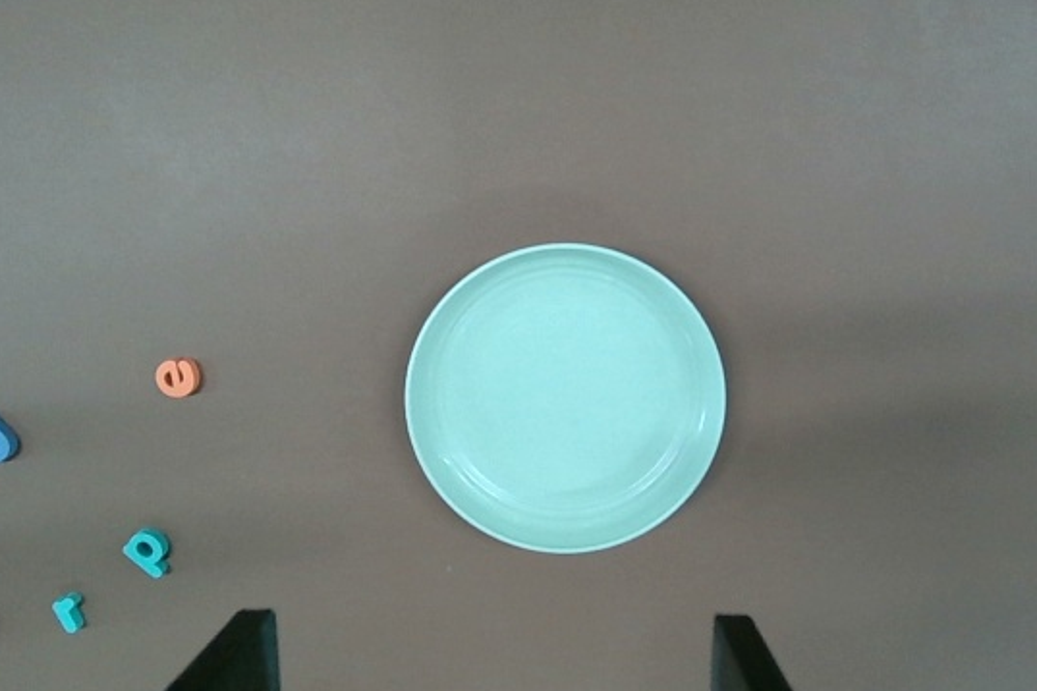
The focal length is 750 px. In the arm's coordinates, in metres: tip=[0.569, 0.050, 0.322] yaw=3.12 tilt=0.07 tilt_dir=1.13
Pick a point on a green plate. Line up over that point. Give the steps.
Green plate: pixel (566, 390)
Spot straight below the gripper: (542, 364)
Gap right in the image ~ 0.015 m
Gap up in the image ~ -0.018 m
Image right, in the arm's axes = (cos(yaw), sin(yaw)) = (cos(3.12), sin(3.12)) = (-1.000, 0.022)
Image up, in the arm's axes = (-sin(yaw), cos(yaw)) = (-0.022, -1.000)
Move = gap right * image right + gap up * image up = 0.015 * (-1.000, 0.022) + (-0.018) * (-0.022, -1.000) = (-0.015, 0.018) m
New position = tip + move = (0.569, 0.050) + (-0.015, 0.018) = (0.554, 0.068) m
Distance to move = sqrt((-0.015)**2 + 0.018**2) = 0.023 m
Already lined up (within 0.02 m)? 0.023 >= 0.02, so no
